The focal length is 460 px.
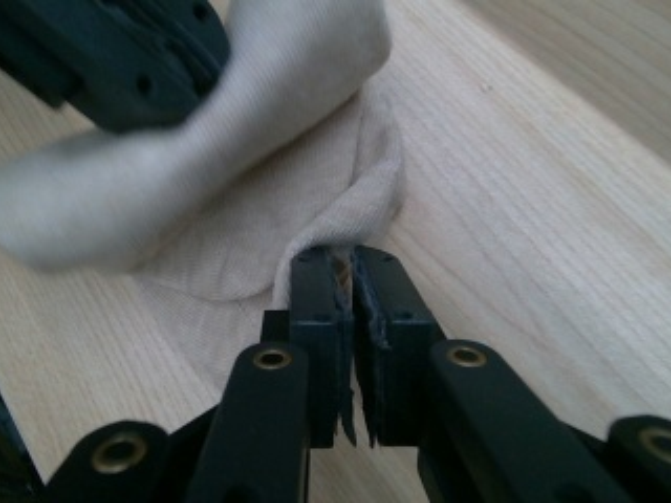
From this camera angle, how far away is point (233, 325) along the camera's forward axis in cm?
11.6

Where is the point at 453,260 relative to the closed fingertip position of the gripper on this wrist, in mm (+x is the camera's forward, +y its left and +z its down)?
(7, -30, -4)

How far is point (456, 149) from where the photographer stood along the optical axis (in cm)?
12.8

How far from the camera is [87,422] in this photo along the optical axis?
0.372ft

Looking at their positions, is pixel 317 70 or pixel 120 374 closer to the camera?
pixel 317 70

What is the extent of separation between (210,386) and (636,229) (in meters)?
0.114

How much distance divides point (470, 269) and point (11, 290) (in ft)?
0.422

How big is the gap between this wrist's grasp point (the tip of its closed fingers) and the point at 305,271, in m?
0.029

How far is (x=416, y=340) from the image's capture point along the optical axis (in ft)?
0.214

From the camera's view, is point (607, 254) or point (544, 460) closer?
point (544, 460)

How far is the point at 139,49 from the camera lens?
70mm

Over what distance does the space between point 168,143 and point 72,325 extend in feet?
0.239

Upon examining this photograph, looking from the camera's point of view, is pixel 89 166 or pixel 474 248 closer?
pixel 89 166

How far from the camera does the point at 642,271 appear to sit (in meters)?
0.116

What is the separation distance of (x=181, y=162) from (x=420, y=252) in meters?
0.066

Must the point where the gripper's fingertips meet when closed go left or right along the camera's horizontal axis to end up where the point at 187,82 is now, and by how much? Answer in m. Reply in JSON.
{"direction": "left", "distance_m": 0.026}

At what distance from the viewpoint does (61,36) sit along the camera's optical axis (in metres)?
0.064

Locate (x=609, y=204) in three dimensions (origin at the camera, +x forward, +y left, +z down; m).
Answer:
(0.121, -0.069, -0.012)

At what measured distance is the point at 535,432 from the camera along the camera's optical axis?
0.161ft

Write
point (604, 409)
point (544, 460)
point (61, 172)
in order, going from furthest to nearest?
point (604, 409)
point (61, 172)
point (544, 460)

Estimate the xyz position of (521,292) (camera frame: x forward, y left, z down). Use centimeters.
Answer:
(11.6, -4.6, 1.0)

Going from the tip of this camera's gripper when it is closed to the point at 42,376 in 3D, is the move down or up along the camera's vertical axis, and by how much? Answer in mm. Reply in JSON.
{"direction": "down", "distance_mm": 27}

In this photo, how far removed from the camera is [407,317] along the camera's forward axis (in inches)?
2.64

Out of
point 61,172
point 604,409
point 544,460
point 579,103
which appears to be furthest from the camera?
point 579,103

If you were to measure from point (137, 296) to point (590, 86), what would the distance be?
138mm

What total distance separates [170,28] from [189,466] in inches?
2.70

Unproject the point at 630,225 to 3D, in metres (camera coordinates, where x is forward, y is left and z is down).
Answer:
(0.119, -0.073, -0.007)
